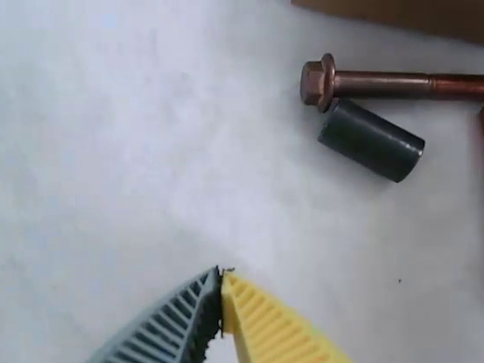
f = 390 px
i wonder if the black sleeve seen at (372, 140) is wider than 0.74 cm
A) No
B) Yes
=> B) Yes
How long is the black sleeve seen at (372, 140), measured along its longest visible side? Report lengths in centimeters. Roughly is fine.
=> 3 cm.
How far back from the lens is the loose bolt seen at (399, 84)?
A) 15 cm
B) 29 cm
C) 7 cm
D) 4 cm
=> A) 15 cm
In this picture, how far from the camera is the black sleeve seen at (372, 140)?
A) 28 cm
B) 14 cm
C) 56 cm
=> B) 14 cm
